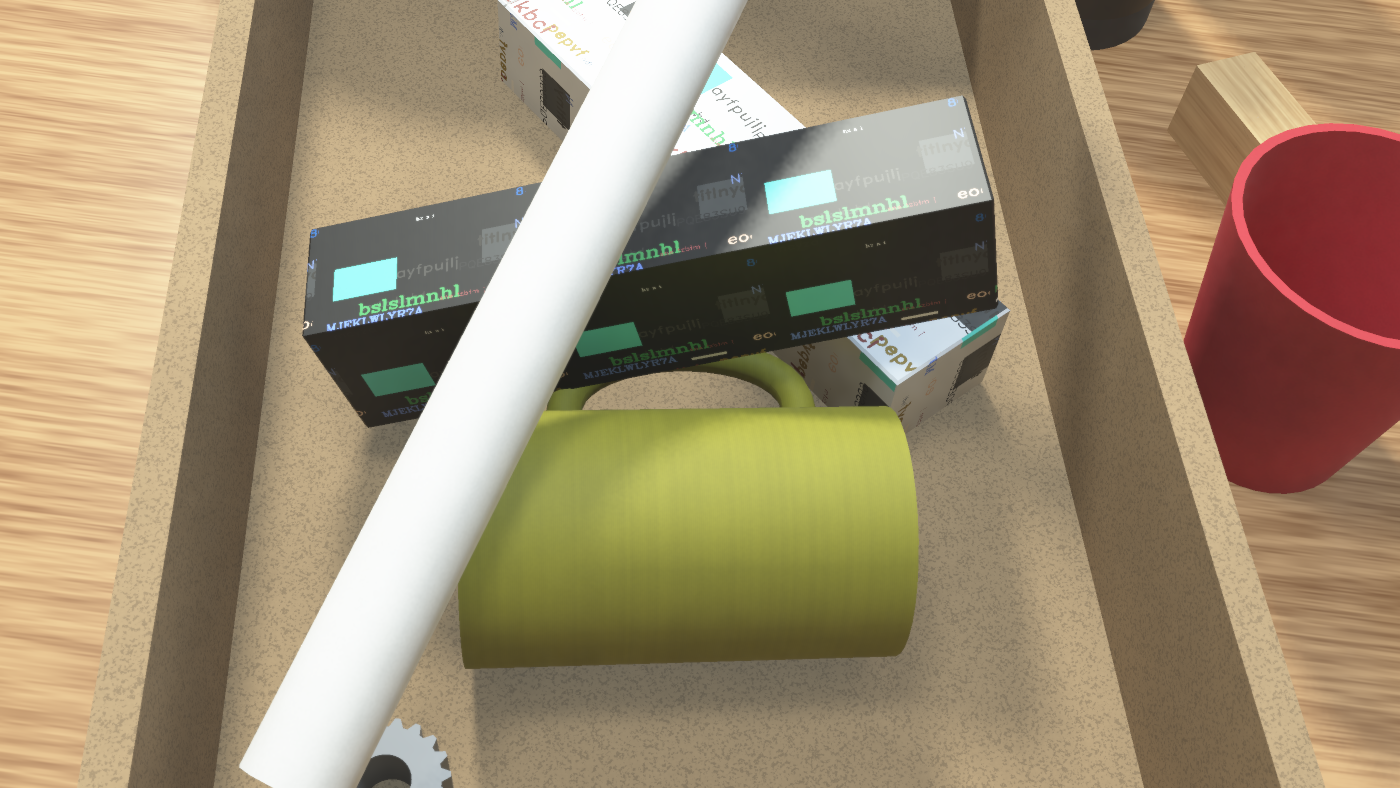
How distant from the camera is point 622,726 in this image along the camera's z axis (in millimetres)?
388

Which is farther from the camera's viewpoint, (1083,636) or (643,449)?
(1083,636)

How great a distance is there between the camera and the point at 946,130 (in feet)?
1.236

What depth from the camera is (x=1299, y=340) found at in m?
0.385

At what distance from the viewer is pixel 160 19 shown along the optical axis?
53.4cm

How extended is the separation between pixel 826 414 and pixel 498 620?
98mm

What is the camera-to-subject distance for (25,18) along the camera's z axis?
0.529 metres

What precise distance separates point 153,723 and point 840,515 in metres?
0.162

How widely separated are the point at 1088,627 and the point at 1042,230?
12.7 centimetres

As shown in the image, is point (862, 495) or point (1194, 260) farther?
point (1194, 260)

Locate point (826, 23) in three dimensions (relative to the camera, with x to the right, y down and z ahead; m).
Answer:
(0.048, -0.140, 0.555)

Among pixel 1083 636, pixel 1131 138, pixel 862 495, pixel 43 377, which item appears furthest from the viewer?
pixel 1131 138

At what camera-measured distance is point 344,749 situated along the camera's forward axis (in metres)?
0.313

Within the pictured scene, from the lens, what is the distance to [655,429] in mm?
367

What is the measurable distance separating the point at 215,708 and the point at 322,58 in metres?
0.250

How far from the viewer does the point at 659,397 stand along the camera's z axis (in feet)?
1.477

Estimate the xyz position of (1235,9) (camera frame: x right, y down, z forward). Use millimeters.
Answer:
(212, -152, 583)

